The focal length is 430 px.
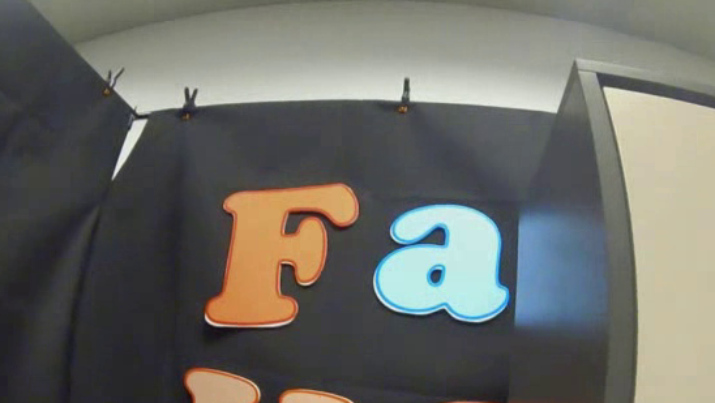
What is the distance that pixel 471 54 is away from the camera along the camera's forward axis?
1.746 m

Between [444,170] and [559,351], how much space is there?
580 mm

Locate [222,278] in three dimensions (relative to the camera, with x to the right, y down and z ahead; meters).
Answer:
(-0.248, 0.152, 0.718)

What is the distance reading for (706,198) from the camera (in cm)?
21.0

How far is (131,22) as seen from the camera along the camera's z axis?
2.241m

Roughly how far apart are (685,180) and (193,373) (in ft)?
2.404

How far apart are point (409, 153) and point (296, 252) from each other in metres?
0.337

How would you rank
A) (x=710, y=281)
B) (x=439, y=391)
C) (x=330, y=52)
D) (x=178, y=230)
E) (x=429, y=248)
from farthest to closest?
(x=330, y=52), (x=178, y=230), (x=429, y=248), (x=439, y=391), (x=710, y=281)

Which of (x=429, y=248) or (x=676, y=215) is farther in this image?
(x=429, y=248)

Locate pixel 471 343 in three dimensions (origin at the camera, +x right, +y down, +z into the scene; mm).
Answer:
(173, 241, 577)

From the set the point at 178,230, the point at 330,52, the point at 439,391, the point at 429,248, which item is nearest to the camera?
the point at 439,391

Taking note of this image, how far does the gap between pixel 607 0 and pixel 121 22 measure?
2.862 m

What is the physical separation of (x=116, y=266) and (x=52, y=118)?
425mm

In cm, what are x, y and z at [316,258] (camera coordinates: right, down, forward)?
(-7.2, 11.2, 71.5)

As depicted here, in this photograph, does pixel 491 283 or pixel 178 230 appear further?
pixel 178 230

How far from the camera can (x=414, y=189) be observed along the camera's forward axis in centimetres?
79.8

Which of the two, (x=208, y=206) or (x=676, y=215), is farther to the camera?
(x=208, y=206)

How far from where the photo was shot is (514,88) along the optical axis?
5.199 feet

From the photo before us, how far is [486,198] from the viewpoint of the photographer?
0.757m

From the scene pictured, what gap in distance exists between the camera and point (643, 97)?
0.877 ft

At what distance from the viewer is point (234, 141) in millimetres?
958

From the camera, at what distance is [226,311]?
0.671 metres

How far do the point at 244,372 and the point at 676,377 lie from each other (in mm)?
614
